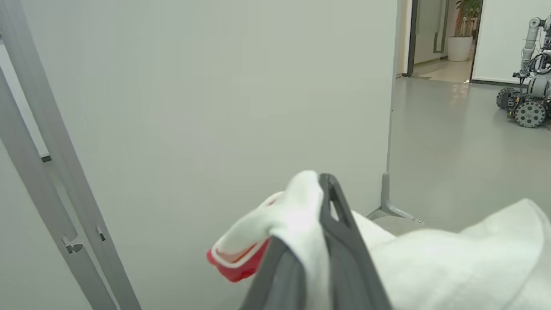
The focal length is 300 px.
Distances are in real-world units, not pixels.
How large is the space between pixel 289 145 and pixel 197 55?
329 mm

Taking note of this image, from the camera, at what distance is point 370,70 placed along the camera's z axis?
94.1 cm

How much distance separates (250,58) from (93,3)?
0.297 metres

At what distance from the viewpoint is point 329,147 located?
91.6cm

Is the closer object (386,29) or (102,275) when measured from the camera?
(102,275)

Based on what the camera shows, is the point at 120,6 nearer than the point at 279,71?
Yes

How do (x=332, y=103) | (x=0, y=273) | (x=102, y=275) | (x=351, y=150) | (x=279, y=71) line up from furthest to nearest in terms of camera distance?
(x=351, y=150)
(x=332, y=103)
(x=279, y=71)
(x=102, y=275)
(x=0, y=273)

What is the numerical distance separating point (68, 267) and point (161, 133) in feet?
0.986

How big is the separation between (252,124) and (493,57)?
4.106 m

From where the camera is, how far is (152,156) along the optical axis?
0.603 metres

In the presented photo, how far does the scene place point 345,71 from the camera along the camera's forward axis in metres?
0.872

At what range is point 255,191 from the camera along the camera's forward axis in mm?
780

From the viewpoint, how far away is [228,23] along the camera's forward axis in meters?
0.627

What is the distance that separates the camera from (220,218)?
0.736 metres

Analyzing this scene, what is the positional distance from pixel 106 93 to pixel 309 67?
47.1cm

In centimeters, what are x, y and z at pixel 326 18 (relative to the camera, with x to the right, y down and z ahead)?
(13.6, -36.1, 77.9)

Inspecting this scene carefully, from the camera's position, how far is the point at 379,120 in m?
1.046

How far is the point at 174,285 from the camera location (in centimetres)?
70.7

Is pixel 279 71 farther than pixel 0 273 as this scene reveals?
Yes

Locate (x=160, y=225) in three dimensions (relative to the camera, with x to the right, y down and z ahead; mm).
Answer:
(-245, 151, 649)

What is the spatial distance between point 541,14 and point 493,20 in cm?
49.8

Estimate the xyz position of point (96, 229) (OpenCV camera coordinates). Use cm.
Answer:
(-33.6, 14.1, 57.8)

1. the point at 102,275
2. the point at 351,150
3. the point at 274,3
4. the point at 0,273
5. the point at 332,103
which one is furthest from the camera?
the point at 351,150
